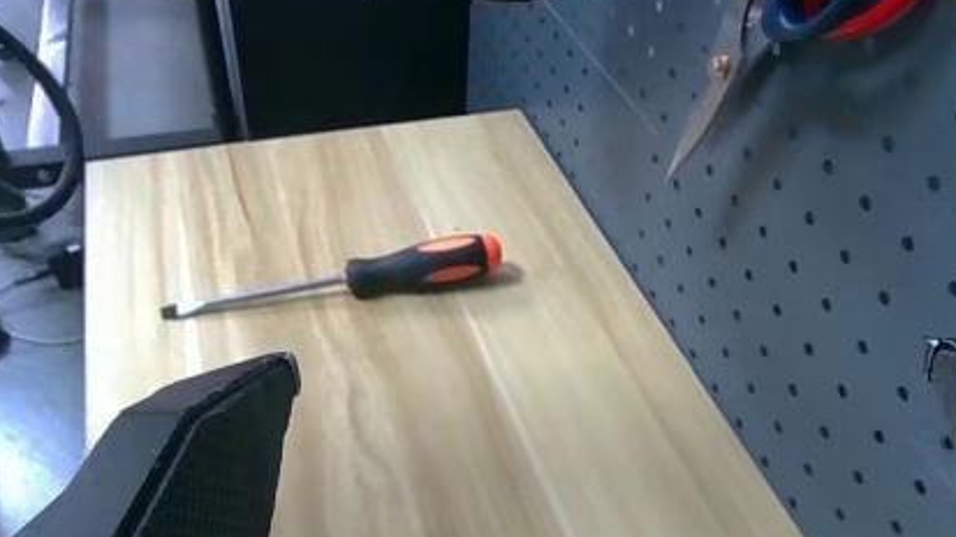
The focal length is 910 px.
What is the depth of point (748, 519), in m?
0.40
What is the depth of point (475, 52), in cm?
78.2
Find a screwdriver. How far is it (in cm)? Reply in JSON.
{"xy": [438, 265], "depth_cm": 49.8}
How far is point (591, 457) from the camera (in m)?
0.42
